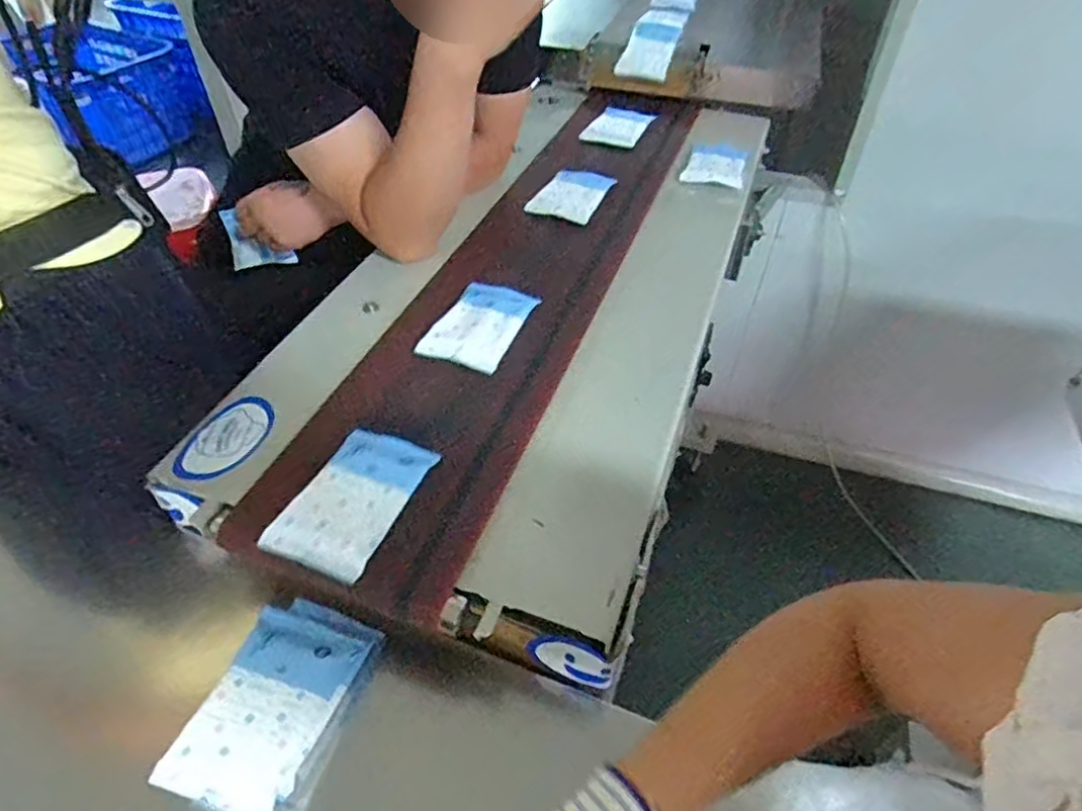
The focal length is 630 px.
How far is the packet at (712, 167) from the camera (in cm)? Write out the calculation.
Endpoints: (679, 173), (743, 181)
Physical size ~ 9.5 cm
Apparent size = sqrt((743 - 679)**2 + (181 - 173)**2) = 64 px
Depth = focal length * physical size / apparent size = 630 * 9.5 / 64 = 93.5 cm
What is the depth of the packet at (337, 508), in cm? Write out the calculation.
Endpoints: (393, 435), (303, 566)
Physical size ~ 12.8 cm
Apparent size = sqrt((393 - 303)**2 + (566 - 435)**2) = 159 px
Depth = focal length * physical size / apparent size = 630 * 12.8 / 159 = 50.7 cm
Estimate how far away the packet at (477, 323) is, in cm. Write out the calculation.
Endpoints: (414, 352), (540, 300)
Physical size ~ 14.6 cm
Apparent size = sqrt((540 - 414)**2 + (352 - 300)**2) = 136 px
Depth = focal length * physical size / apparent size = 630 * 14.6 / 136 = 67.6 cm
